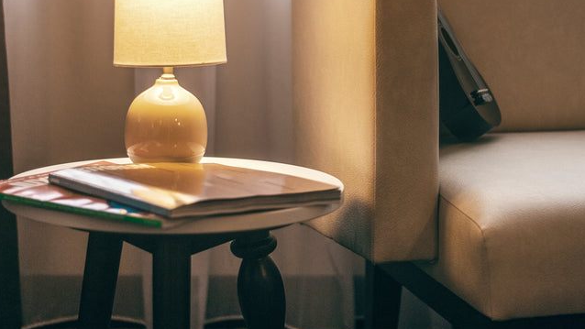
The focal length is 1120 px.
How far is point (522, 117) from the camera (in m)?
1.74
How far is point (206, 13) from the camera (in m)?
1.48
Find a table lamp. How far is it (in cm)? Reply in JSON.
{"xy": [167, 42], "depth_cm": 145.2}
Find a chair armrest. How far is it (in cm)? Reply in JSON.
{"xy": [368, 75], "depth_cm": 135.5}
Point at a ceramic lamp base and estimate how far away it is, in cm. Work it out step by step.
Location: (165, 124)
Edges: (158, 160), (174, 75)
Span in pixels = √((174 - 158)² + (160 - 75)²) = 86 px
Physical span ≈ 11.3 cm
Distance = focal length × physical span / span in pixels = 1120 × 11.3 / 86 = 147.2 cm
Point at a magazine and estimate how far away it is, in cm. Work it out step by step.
Location: (199, 188)
Edges: (49, 180), (340, 193)
Span in pixels = √((340 - 49)² + (193 - 180)²) = 291 px
Physical span ≈ 33.6 cm
Distance = focal length × physical span / span in pixels = 1120 × 33.6 / 291 = 129.3 cm
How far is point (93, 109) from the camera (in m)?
1.92
